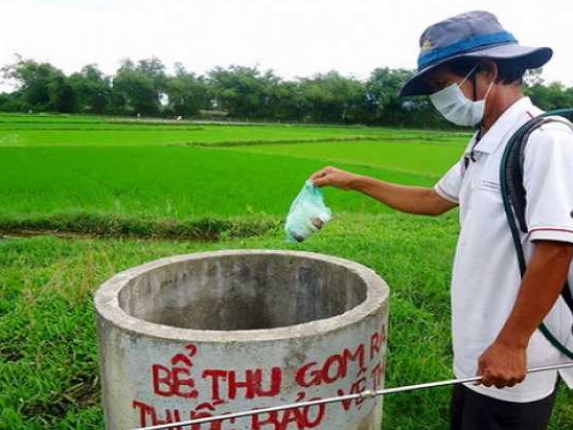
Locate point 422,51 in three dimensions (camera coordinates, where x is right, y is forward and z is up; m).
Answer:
(0.42, 1.56, 0.50)

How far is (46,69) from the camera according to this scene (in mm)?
41413

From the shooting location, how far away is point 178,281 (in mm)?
2500

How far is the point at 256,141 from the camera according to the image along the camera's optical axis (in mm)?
19125

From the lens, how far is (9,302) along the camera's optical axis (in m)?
3.96

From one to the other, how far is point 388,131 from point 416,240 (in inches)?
1018

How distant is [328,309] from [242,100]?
38398 millimetres

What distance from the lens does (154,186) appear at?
931 centimetres

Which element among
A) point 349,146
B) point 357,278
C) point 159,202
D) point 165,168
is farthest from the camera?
point 349,146

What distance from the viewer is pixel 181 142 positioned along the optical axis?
1769cm

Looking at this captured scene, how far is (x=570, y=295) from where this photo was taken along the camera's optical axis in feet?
4.51

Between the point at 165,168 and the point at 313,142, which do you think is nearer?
the point at 165,168

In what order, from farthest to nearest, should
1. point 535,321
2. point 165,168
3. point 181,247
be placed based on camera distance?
point 165,168, point 181,247, point 535,321

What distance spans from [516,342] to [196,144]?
16.5m

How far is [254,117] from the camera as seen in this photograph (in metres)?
39.6

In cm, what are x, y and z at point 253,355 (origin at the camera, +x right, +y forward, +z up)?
(-10, 160, -43)

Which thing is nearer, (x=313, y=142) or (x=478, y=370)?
(x=478, y=370)

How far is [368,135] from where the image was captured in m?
25.3

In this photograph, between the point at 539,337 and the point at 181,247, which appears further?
the point at 181,247

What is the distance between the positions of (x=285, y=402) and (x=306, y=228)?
0.82 metres

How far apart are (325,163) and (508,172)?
40.7ft

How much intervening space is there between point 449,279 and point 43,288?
10.6 feet

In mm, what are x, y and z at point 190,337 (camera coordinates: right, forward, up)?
(-295, 1621, -380)
